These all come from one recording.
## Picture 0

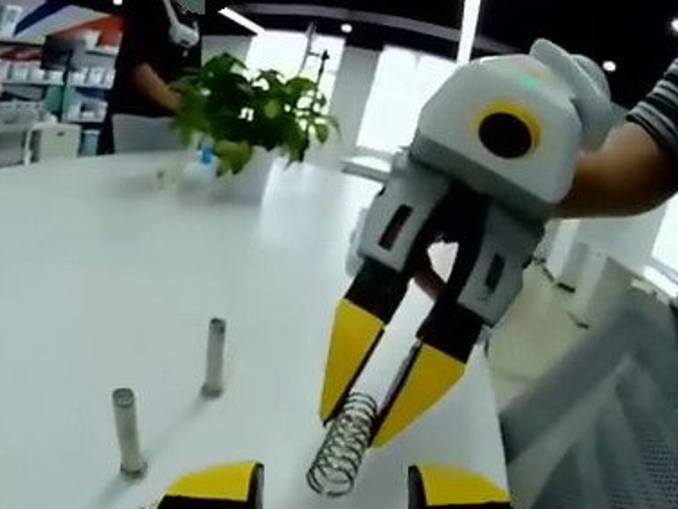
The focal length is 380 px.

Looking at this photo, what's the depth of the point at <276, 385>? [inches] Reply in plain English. The distance from the camera to the point at <276, 385> is 10.7 inches.
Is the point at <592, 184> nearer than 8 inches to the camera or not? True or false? False.
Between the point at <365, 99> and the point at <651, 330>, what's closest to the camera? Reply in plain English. Comparing the point at <365, 99> and the point at <651, 330>, the smaller distance from the camera belongs to the point at <651, 330>.
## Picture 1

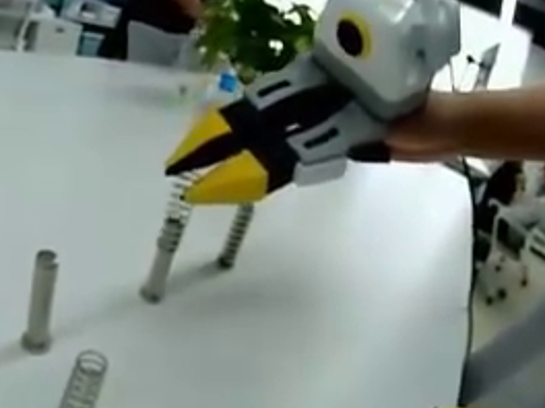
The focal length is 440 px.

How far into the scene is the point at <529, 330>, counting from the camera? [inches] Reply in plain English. The scene depth at the point at <529, 330> is 13.0 inches.
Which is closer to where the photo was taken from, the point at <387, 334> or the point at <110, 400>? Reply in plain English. For the point at <387, 334> versus the point at <110, 400>, closer to the camera is the point at <110, 400>.
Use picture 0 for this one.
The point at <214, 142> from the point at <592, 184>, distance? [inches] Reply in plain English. Straight-line distance, the point at <214, 142> to the point at <592, 184>: 28.5 inches.
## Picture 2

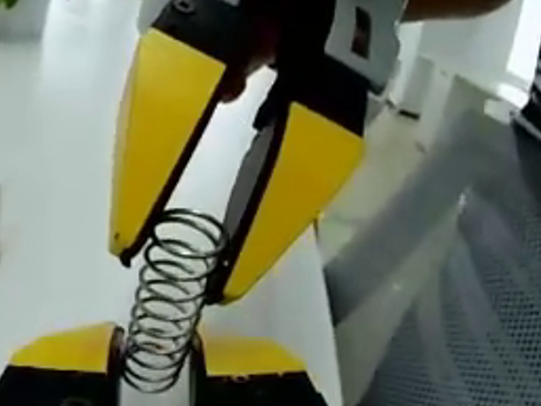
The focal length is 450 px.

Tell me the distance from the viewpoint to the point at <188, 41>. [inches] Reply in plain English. Measured from the camera, the point at <188, 41> is 3.8 inches away.
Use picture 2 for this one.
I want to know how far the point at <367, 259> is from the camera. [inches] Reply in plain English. The range from the camera to the point at <367, 259> is 13.4 inches.
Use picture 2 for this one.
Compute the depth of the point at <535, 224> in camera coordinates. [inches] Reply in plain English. The distance from the camera to the point at <535, 224> comes out to 9.5 inches.
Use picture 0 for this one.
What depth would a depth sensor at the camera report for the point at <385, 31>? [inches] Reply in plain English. The estimated depth of the point at <385, 31> from the camera is 177.2 inches.
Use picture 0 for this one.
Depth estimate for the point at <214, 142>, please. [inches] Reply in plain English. Along the camera's viewing axis, the point at <214, 142> is 30.4 inches out.
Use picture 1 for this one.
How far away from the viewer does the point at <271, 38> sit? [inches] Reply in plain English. The estimated depth of the point at <271, 38> from the camera is 35.4 inches.
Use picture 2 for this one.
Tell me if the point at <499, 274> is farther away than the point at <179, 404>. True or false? True.
